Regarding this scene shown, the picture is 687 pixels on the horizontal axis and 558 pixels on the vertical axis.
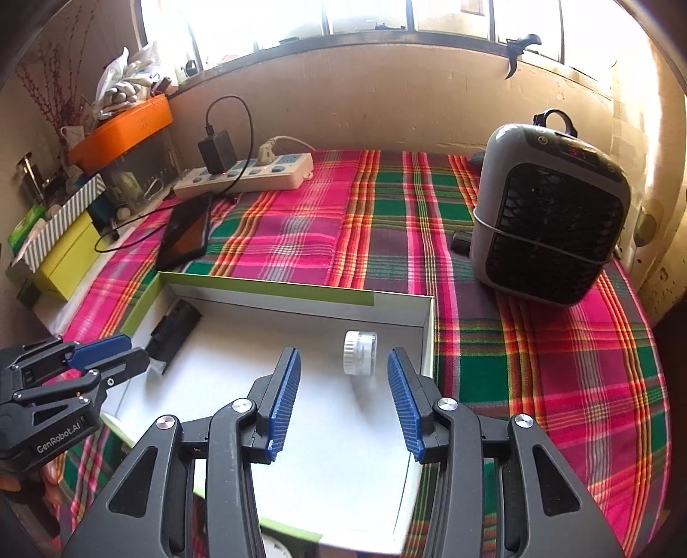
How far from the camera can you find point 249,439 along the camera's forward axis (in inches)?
2.57

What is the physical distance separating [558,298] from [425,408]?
16.5 centimetres

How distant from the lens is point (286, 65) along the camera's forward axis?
33.3 cm

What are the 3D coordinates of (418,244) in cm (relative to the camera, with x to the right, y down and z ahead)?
(7.2, -4.1, 23.8)

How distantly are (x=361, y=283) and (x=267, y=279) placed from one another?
0.085 meters

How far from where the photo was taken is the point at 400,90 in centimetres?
33.9

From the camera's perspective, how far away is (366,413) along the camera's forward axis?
147 millimetres

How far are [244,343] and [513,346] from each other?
0.200 meters

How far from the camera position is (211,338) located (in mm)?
194

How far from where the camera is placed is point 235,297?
20.3cm

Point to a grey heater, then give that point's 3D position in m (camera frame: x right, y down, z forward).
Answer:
(550, 215), at (0.131, -0.046, 0.123)

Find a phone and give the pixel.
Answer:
(187, 232)

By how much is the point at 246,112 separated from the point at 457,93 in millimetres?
388

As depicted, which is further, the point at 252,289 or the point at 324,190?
the point at 324,190

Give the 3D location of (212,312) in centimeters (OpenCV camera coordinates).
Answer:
(-11.3, 2.2, 21.2)

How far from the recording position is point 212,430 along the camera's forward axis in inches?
2.46

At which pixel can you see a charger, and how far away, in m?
(217, 152), 0.337 m

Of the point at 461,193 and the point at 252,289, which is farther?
the point at 461,193

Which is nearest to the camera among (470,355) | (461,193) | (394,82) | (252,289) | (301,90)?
(470,355)

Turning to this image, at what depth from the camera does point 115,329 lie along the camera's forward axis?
21.6cm
